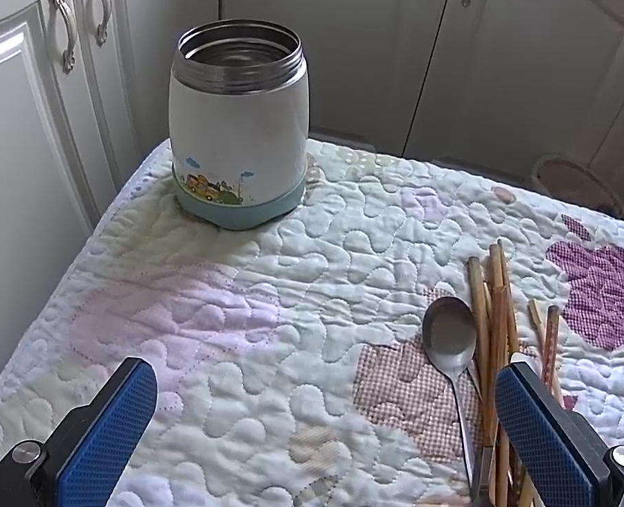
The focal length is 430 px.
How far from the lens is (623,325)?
28.4cm

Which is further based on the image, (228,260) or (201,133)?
(228,260)

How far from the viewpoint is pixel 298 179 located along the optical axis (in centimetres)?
31.4

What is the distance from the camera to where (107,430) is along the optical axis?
3.23 inches

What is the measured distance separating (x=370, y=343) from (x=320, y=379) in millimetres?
40

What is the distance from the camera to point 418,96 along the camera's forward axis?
0.870 metres

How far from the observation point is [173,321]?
0.847 ft

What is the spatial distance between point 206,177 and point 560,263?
11.49 inches

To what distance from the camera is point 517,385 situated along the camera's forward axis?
0.099 m

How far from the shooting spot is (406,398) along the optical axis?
0.239 m

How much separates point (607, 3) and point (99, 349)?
3.115 ft

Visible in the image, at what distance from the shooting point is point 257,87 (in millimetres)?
236

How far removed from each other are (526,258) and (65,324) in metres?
0.348

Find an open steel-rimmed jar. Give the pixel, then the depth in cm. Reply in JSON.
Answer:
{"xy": [238, 132], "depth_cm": 25.0}

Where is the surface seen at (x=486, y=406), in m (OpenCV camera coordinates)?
(0.107, 0.095, 0.237)

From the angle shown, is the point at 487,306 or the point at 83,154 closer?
the point at 487,306

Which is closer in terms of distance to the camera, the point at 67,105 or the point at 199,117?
the point at 199,117

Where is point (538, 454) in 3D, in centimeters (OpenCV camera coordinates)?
(5.3, 4.7, 8.2)
